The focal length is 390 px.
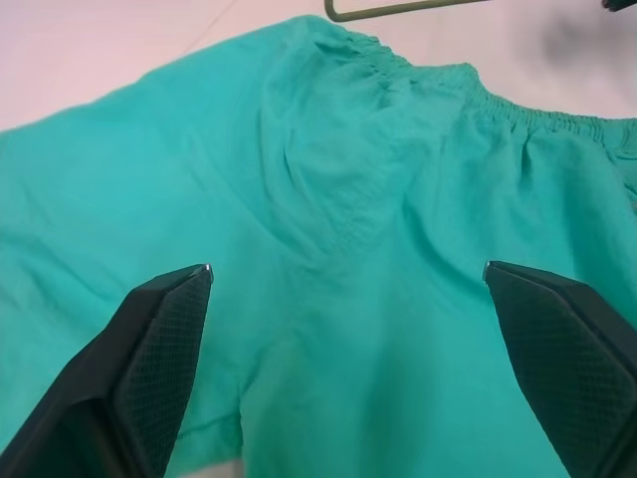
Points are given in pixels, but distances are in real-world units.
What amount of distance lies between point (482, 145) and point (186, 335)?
212 millimetres

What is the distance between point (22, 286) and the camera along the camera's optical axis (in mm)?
188

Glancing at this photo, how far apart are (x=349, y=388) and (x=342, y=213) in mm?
88

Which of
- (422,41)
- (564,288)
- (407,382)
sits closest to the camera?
(564,288)

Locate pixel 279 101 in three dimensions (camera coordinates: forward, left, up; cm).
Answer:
(25.3, 2.6, 9.0)

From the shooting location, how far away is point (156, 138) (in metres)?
0.24

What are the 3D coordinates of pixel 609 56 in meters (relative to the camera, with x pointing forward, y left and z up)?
(0.313, -0.234, 0.149)

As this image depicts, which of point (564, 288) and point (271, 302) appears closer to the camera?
point (564, 288)

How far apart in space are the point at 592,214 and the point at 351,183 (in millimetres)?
125

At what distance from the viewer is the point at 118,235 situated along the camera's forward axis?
20.4 centimetres

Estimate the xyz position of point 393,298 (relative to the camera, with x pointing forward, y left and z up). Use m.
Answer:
(0.188, -0.035, -0.028)

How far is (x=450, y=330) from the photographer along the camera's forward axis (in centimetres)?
17.8

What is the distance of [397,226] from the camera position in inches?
8.21

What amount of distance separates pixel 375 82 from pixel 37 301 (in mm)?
233

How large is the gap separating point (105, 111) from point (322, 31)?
0.16 meters

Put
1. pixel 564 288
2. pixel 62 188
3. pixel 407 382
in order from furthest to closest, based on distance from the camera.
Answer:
1. pixel 62 188
2. pixel 407 382
3. pixel 564 288

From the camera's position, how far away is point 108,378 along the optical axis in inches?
2.31

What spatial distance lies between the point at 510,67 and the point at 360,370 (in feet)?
0.89

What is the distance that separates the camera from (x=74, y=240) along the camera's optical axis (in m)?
0.20

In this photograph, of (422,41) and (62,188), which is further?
(422,41)

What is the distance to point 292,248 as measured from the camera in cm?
20.2

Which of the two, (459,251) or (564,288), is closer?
(564,288)

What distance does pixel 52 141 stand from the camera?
0.24 m
